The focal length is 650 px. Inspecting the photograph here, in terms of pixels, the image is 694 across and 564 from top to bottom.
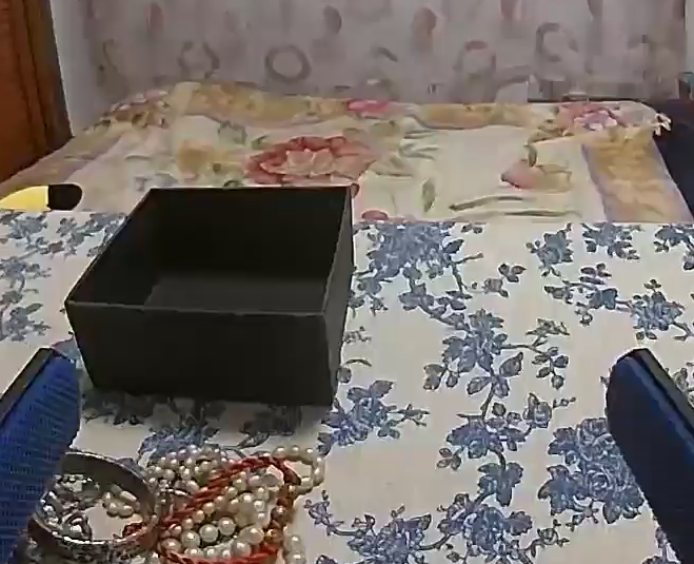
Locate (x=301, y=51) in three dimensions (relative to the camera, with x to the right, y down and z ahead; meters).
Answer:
(-0.158, -0.793, 2.142)

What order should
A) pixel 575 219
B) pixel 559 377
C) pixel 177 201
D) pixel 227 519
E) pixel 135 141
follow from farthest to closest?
pixel 135 141 > pixel 575 219 > pixel 177 201 > pixel 559 377 > pixel 227 519

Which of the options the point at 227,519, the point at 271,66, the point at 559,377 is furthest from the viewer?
the point at 271,66

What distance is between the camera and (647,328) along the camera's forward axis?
1.105 feet

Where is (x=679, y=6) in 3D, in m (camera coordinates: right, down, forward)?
(1.143, -0.890, 1.850)

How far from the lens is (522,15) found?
6.510 ft

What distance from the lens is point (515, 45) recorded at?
6.706 feet

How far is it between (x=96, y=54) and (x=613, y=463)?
242.5 cm

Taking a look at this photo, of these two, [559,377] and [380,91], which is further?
[380,91]

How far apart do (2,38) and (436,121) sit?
3.250ft

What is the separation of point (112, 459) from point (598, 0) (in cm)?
213.9

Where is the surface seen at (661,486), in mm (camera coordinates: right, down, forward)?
(48, 33, 88)

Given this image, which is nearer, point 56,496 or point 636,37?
point 56,496

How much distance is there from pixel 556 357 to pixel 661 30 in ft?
6.709

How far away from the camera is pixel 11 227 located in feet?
1.592

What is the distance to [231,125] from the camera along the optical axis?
1432 millimetres

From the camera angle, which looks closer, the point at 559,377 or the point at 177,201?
the point at 559,377

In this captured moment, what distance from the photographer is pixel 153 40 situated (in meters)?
2.178

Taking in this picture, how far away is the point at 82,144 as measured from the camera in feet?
4.345

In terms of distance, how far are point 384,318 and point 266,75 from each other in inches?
78.88

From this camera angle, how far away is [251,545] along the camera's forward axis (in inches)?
9.14

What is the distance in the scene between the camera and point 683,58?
194.1 centimetres

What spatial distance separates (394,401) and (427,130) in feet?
3.764
